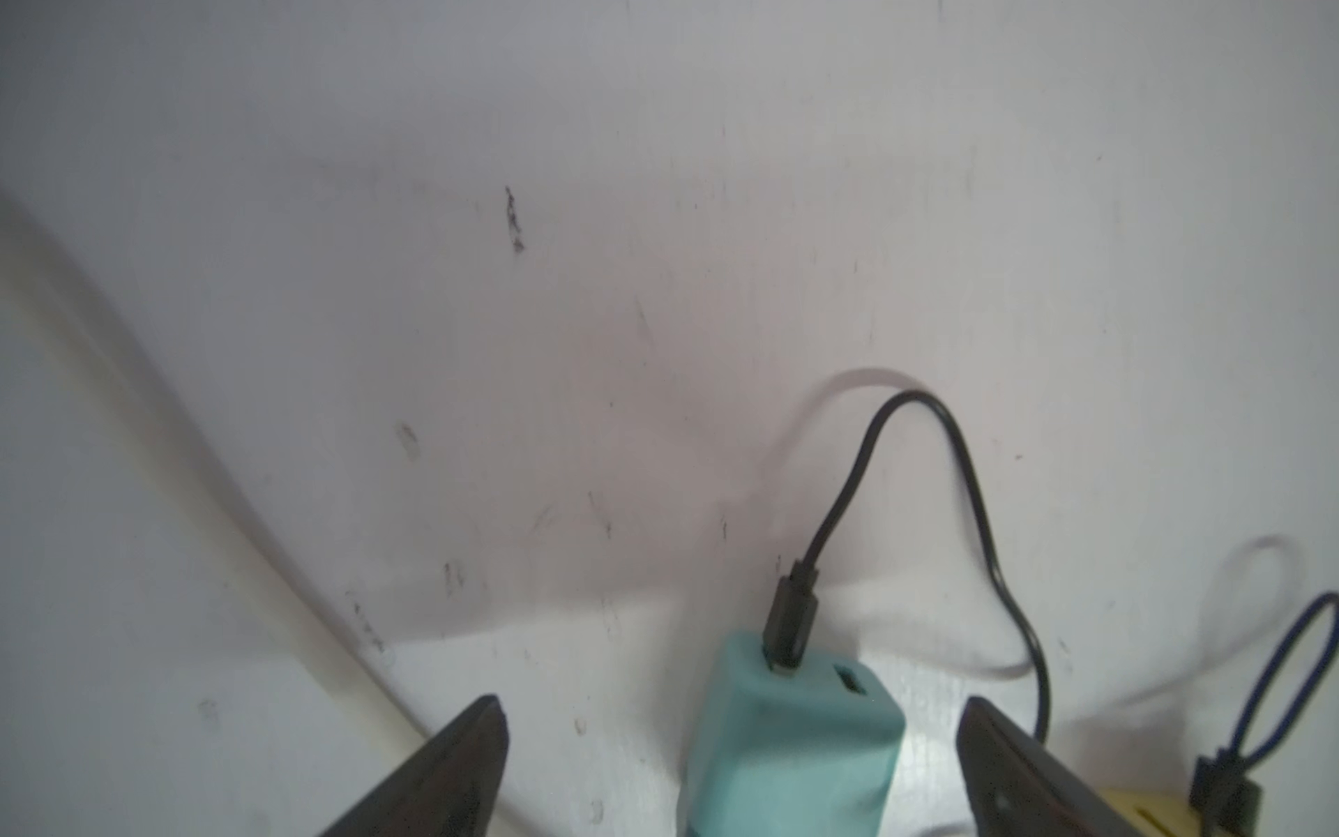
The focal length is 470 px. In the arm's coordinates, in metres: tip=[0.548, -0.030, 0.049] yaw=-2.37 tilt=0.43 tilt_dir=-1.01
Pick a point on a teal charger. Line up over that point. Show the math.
Teal charger: at (789, 748)
Going straight down, the gripper lands at: (686, 635)
Gap right in the image ≈ 0.020 m
Gap up in the image ≈ -0.011 m
Image right, in the arm's axes = (cos(yaw), sin(yaw)) = (cos(-2.37), sin(-2.37)) = (-0.717, -0.697)
Image up, in the arm's axes = (-sin(yaw), cos(yaw)) = (0.697, -0.717)
Move = gap right × image right + gap up × image up = 0.020 × (-0.717, -0.697) + (-0.011) × (0.697, -0.717) = (-0.022, -0.006) m
Target = tip + move = (0.548, -0.030) + (-0.022, -0.006) = (0.526, -0.036) m
Distance to move = √((-0.022)² + (-0.006)²) = 0.023 m
Lined up before moving (within 0.02 m)? 0.023 ≥ 0.02, so no
